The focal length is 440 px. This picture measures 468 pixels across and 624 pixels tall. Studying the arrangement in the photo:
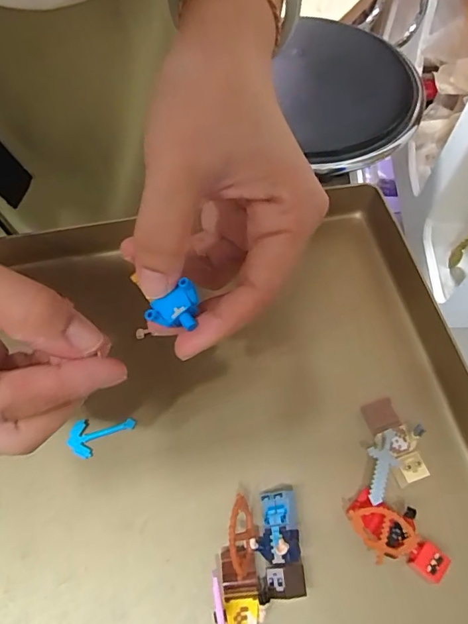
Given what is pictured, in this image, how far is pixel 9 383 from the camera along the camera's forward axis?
13.6 centimetres

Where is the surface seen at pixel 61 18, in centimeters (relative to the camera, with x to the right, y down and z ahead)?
(-11.1, -19.0, 28.6)

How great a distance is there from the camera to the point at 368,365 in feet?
0.82

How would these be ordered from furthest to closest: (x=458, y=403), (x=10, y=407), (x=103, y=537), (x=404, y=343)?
(x=404, y=343), (x=458, y=403), (x=103, y=537), (x=10, y=407)

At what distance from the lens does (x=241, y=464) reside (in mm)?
223

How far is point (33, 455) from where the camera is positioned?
22.4 cm

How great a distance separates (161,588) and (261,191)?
0.18 metres

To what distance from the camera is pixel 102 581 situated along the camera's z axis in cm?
19.7

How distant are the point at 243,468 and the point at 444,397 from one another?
11.5cm

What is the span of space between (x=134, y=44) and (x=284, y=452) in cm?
29.3

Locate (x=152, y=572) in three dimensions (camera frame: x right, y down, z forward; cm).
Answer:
(-3.7, 11.7, 19.9)

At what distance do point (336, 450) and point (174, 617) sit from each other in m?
0.11

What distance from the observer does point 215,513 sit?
213 millimetres

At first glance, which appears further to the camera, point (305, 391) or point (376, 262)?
point (376, 262)

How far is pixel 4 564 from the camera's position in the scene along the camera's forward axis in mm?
204

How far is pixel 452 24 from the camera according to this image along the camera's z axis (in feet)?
2.54

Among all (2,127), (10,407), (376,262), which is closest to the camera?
(10,407)

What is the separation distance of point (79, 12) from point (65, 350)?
25.3 centimetres

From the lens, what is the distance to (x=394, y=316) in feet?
0.87

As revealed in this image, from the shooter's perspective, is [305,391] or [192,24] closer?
[192,24]

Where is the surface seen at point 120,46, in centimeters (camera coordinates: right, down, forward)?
(-8.0, -18.8, 31.3)

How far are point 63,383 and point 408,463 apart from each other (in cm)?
16.4
